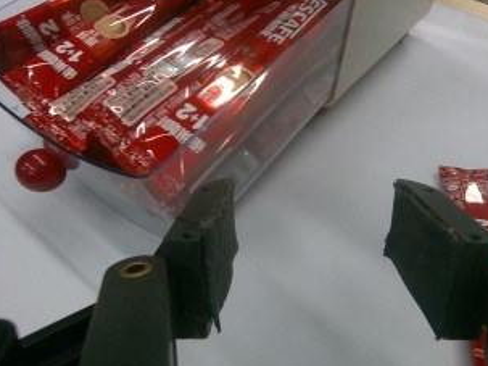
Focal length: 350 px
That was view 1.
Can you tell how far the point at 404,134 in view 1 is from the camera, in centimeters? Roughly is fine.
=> 20 cm
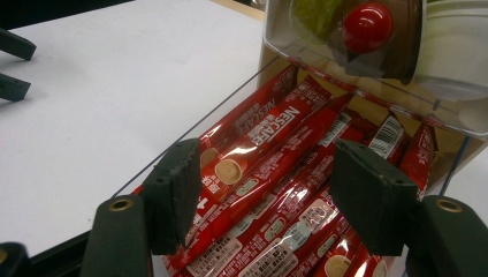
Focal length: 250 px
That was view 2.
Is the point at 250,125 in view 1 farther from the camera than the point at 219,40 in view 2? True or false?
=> false
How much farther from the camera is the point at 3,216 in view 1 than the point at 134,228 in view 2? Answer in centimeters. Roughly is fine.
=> 12 cm
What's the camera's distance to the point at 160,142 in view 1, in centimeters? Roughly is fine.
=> 13 cm
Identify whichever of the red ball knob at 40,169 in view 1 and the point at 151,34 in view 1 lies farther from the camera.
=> the point at 151,34 in view 1
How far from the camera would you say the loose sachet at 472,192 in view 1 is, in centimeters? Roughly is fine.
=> 16 cm
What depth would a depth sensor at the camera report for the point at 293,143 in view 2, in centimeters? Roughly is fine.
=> 14 cm
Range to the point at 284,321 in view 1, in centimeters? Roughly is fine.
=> 14 cm
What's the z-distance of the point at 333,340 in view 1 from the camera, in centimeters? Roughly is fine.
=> 13 cm
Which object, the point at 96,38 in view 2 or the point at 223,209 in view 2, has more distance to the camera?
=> the point at 96,38 in view 2
